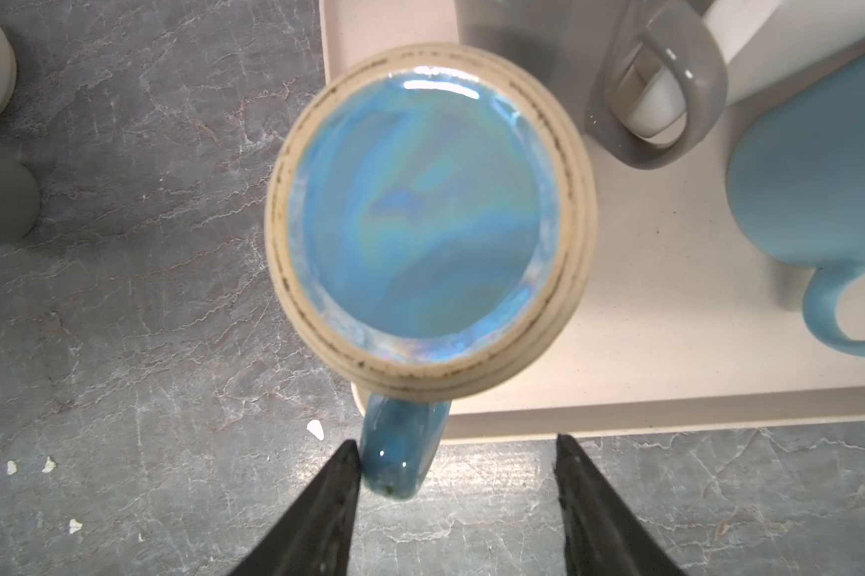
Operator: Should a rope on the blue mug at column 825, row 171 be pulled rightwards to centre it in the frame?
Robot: no
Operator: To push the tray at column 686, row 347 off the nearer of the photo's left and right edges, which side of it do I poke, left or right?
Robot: left
